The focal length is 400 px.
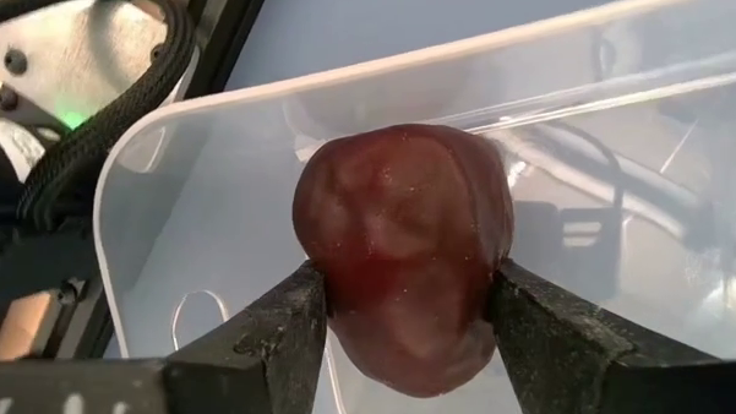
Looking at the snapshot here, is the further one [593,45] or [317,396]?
[317,396]

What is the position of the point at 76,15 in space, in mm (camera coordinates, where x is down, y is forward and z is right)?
(-68, 141, -104)

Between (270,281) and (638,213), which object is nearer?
(638,213)

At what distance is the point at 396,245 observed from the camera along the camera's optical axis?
3.34 inches

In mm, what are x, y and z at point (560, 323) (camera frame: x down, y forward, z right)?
(20, 68, 33)

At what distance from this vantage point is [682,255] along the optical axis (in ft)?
0.41

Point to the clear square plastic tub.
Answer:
(185,230)

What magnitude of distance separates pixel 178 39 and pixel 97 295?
0.10m

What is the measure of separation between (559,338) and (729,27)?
0.11 metres

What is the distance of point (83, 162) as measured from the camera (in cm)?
13.4

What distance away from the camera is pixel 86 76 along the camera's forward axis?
0.14m

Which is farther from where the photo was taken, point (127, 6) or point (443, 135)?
point (127, 6)

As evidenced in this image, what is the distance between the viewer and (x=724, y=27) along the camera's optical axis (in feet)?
0.37

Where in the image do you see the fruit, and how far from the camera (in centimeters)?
(403, 250), 8.5 centimeters

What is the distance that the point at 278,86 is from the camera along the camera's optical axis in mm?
132

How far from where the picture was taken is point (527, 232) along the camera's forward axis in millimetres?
134

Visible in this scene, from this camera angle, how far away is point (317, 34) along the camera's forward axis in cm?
13.4

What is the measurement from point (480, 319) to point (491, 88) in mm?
74

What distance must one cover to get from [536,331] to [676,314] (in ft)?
0.29
